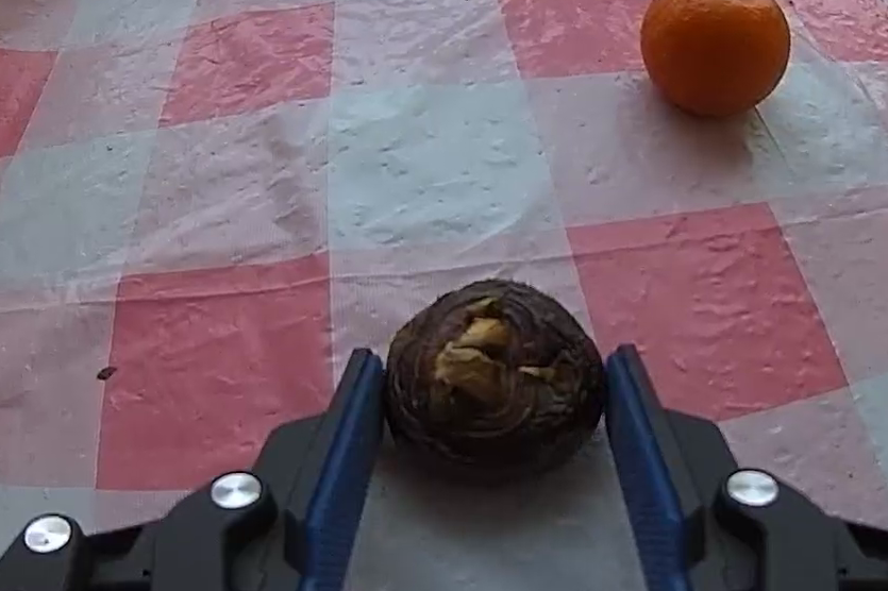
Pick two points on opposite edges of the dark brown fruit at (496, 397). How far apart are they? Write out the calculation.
Real size ≈ 3.8 cm
Edge pixels: (496, 279), (496, 482)
Apparent size = 482 − 279 = 203 px
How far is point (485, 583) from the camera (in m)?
0.107
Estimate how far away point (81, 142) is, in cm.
17.8
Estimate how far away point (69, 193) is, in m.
0.165
